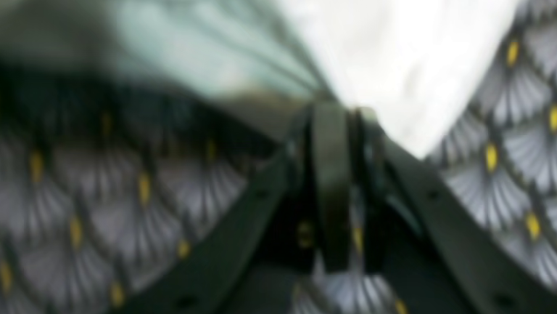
The spot at (186,180) is at a depth of 144 millimeters.
The straight-line distance between the spot at (190,102) and the spot at (216,32) is 24 millimeters.
Seen from the camera, the spot at (191,158) lies at a depth of 145 millimeters.
